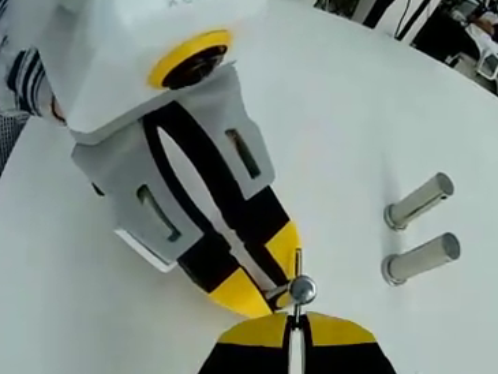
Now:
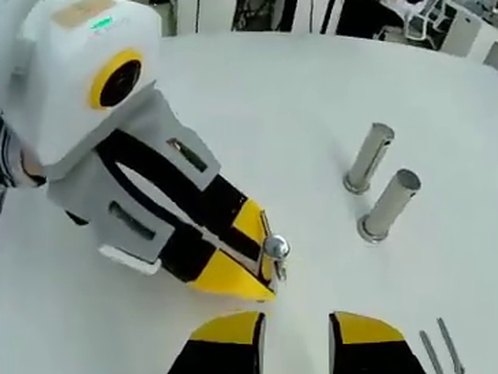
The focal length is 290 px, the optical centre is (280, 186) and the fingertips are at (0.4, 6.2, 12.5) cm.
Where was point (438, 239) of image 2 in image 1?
[448, 300]
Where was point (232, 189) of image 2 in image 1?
[278, 206]
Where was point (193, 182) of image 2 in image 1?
[239, 187]
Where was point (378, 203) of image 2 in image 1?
[412, 252]
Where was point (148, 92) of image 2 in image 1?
[222, 70]
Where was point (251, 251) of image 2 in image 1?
[274, 275]
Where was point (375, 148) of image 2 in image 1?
[429, 197]
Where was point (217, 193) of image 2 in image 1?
[261, 206]
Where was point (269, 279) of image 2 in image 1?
[281, 307]
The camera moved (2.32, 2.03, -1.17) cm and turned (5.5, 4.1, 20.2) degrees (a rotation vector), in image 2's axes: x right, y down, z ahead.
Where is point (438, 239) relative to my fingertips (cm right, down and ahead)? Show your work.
Same point in image 1: (448, 300)
Lens distortion: too large to triangulate
Estimated depth: about 22.6 cm
Right of the camera: about 14.0 cm
Down from the camera: about 4.7 cm
Offset = (right, down, depth) - fingertips = (14.0, 4.7, 22.6) - (0.4, 6.2, 12.5) = (13.6, -1.5, 10.1) cm
Between the fingers? no
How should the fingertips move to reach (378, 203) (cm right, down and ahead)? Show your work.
Same point in image 1: (412, 252)
Lens distortion: too large to triangulate
Estimated depth: about 19.9 cm
Right of the camera: about 7.0 cm
Down from the camera: about 1.3 cm
Offset = (right, down, depth) - fingertips = (7.0, 1.3, 19.9) - (0.4, 6.2, 12.5) = (6.6, -4.9, 7.4) cm
Between the fingers? no
